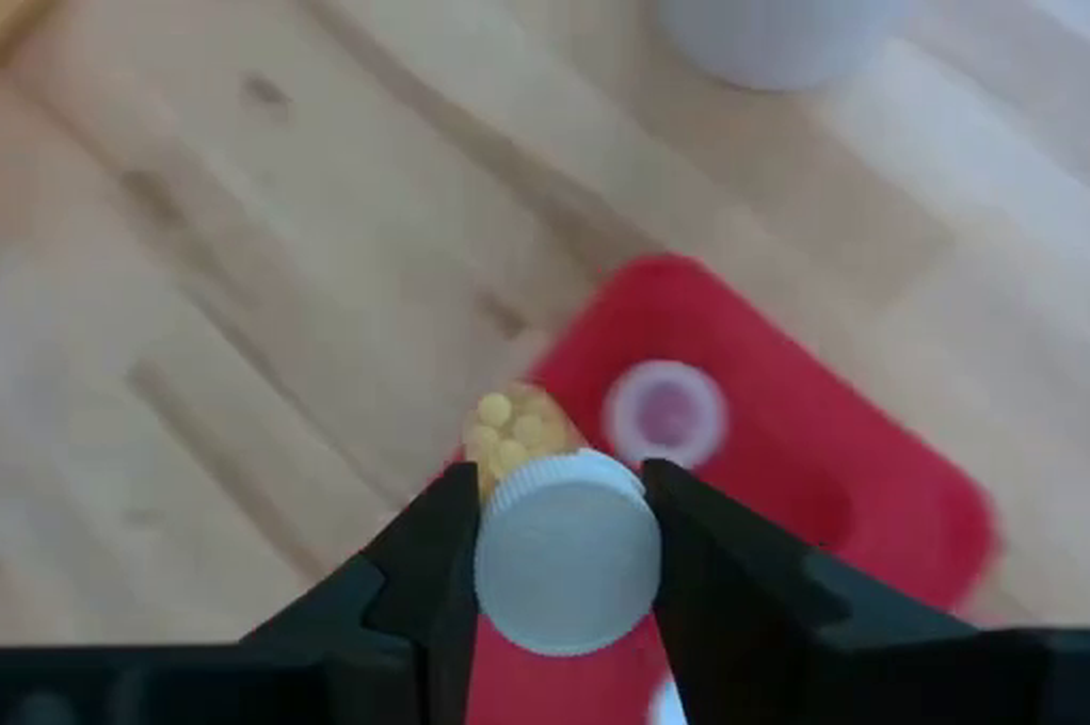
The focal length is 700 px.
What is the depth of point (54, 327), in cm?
29.3
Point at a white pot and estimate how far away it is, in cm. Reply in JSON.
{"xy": [771, 43], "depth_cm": 23.9}
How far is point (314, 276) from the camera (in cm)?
28.1
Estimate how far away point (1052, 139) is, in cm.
25.0
